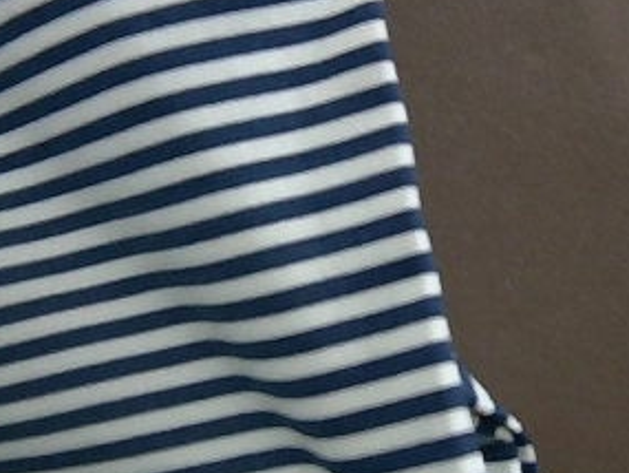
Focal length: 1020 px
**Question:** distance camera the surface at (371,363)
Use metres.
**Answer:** About 0.141 m from the camera.

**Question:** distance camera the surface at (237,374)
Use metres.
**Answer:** About 0.154 m from the camera.

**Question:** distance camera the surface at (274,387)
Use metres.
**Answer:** About 0.149 m from the camera.

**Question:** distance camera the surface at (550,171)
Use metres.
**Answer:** About 0.166 m from the camera.

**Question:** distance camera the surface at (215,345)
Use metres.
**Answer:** About 0.155 m from the camera.

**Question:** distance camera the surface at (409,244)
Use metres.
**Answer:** About 0.143 m from the camera.

